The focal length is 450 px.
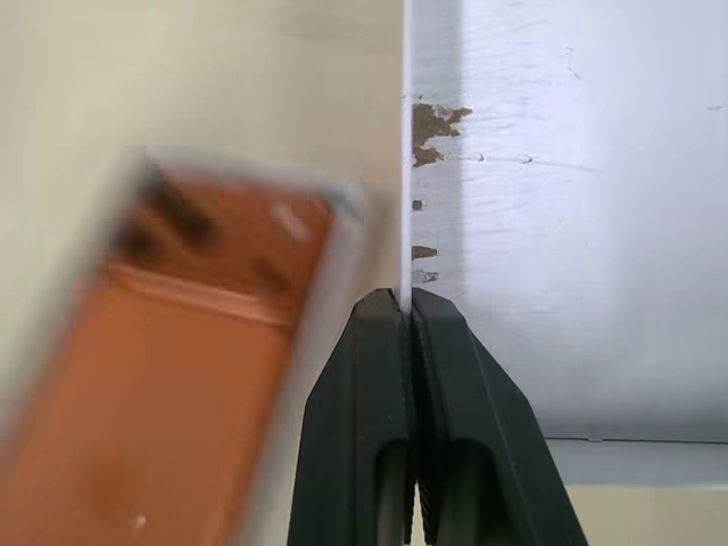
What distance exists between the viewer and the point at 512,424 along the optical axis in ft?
0.202

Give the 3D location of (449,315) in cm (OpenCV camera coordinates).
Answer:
(1.6, 0.7, 7.8)

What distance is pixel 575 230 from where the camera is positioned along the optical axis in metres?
0.113

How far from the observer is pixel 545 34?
0.126 meters

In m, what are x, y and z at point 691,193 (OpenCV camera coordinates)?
(0.085, -0.020, 0.114)

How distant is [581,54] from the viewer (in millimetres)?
124

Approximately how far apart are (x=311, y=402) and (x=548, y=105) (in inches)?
4.15

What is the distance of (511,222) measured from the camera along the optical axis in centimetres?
11.3

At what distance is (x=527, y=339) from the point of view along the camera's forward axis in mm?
107

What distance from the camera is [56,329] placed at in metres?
0.167

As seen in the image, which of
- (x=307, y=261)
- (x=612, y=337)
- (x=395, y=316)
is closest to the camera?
(x=395, y=316)

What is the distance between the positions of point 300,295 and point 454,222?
5.7cm

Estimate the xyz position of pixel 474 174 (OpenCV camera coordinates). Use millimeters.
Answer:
(30, -26, 117)

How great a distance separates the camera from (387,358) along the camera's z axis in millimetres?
69

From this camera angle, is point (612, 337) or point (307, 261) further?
point (307, 261)

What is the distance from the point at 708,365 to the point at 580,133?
0.065 metres

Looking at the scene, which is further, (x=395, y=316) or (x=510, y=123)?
(x=510, y=123)

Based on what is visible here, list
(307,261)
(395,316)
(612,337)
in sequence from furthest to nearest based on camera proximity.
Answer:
(307,261), (612,337), (395,316)

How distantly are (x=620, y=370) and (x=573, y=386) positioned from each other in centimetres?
1.2

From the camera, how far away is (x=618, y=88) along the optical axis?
12.2 cm

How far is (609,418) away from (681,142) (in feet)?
0.246

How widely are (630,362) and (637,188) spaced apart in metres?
0.045

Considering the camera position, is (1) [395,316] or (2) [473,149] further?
(2) [473,149]
